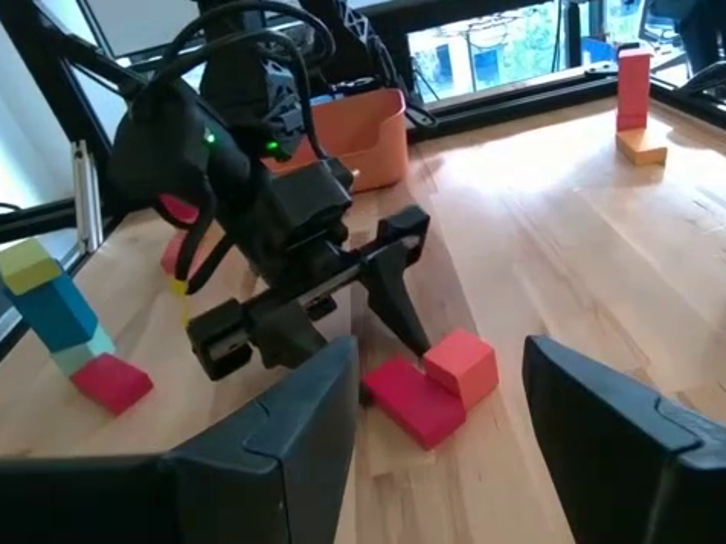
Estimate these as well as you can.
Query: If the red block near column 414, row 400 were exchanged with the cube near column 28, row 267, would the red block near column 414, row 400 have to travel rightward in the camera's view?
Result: no
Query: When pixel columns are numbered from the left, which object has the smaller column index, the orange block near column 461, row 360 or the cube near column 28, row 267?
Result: the cube
